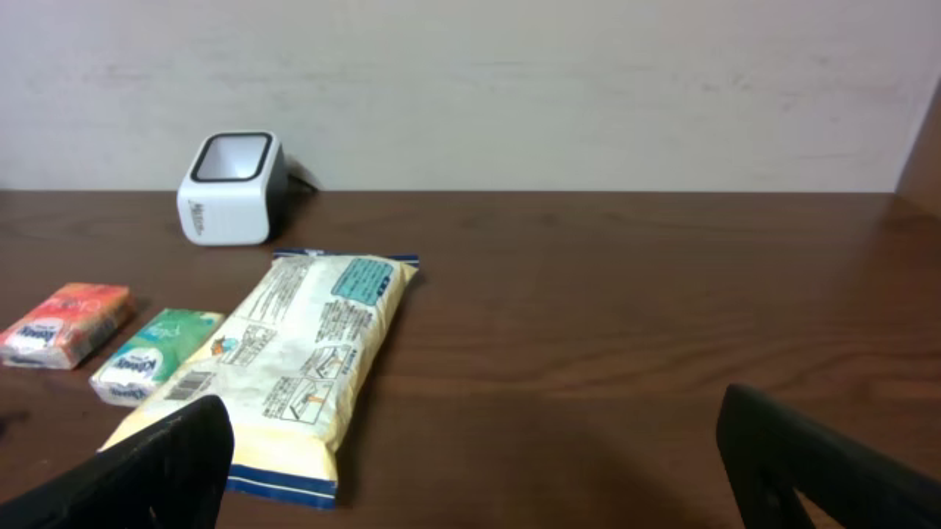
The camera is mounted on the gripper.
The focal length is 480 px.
In terms of width, is the white barcode scanner larger than 50 millimetres?
yep
Would carrying the white barcode scanner to the long white snack bag at (283, 362) move it farther from the camera or closer to the camera?
closer
with the white barcode scanner as reference, is the long white snack bag at (283, 362) up or down in the image
down
